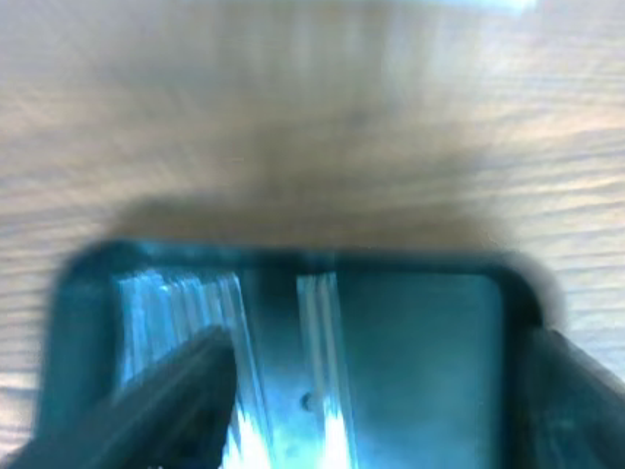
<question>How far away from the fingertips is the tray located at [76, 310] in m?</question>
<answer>0.148 m.</answer>
